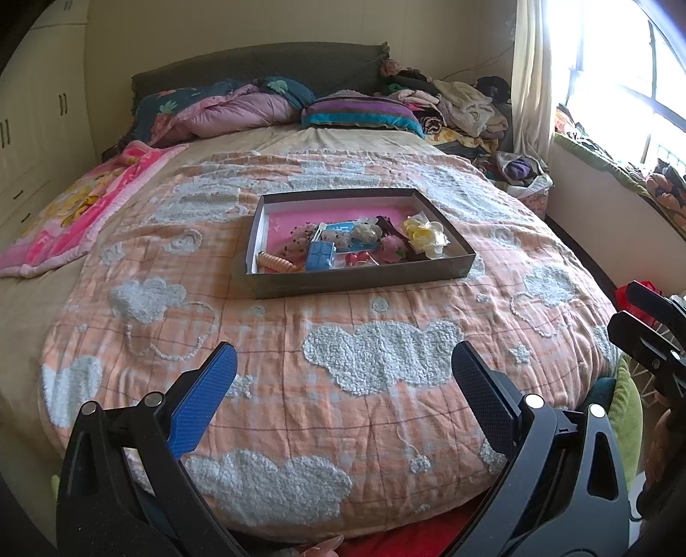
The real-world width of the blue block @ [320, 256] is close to 3.1 cm.
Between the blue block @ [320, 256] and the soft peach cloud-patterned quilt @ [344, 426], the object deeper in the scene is the blue block.
